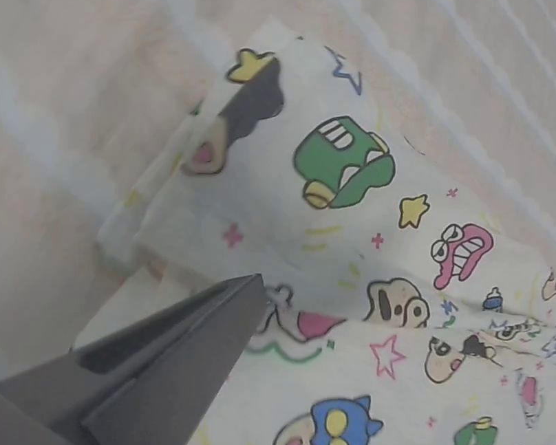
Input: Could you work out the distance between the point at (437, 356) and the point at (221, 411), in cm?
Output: ~12.6 centimetres
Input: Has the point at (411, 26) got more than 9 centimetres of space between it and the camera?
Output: yes
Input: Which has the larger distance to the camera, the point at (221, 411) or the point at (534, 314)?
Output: the point at (534, 314)
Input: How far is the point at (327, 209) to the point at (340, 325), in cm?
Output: ~5.7 centimetres
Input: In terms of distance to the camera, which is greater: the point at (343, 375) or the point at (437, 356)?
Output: the point at (437, 356)
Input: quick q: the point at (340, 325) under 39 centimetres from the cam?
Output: yes
